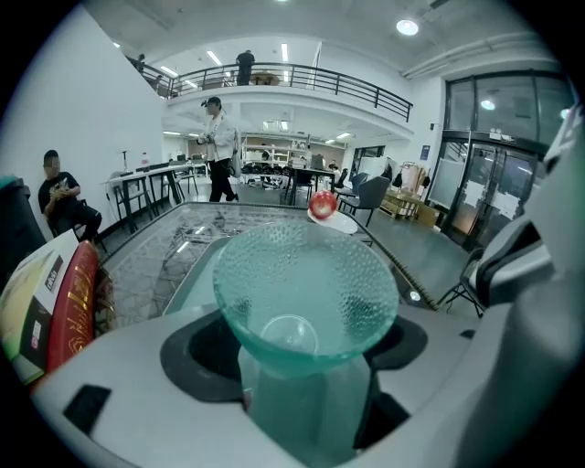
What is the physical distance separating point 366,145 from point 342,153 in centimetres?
97.5

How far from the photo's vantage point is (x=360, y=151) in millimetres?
4510

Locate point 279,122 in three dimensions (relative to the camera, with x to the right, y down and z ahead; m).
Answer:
(-0.447, -3.279, 3.439)

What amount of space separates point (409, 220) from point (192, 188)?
5667 millimetres

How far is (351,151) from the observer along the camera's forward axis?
4514 mm

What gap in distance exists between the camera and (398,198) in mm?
2656

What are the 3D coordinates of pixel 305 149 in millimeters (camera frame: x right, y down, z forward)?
(311, -2289, 3412)

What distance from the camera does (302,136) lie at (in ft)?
12.05

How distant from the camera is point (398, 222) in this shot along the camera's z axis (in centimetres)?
266.9

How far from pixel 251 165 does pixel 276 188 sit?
1.07 m

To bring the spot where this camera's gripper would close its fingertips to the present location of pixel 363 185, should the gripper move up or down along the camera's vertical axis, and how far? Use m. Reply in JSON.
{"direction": "up", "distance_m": 0.578}

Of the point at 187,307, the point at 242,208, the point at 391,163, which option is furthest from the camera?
the point at 391,163

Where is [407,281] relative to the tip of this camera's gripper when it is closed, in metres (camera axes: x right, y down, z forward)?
(0.207, 0.038, 0.102)

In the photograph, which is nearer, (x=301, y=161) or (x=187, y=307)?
(x=187, y=307)

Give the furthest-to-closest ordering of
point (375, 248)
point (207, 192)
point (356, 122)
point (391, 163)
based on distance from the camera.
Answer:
point (391, 163)
point (356, 122)
point (207, 192)
point (375, 248)

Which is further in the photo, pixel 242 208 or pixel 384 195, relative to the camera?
pixel 384 195

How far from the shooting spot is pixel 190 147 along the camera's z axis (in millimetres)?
4177

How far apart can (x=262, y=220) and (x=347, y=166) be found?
5.58m

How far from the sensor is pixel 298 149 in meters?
3.54

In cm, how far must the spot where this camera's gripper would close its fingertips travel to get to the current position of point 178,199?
167.4

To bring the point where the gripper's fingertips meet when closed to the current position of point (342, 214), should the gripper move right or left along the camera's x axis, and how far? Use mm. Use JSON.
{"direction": "right", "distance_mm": 144}

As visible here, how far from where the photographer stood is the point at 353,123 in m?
3.49

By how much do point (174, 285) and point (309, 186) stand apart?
2691 mm

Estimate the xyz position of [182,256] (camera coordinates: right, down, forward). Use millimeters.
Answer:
(-205, 42, 211)

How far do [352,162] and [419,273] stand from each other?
481.6cm

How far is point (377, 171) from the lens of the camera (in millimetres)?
4245

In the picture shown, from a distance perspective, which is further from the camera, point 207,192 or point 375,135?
point 375,135
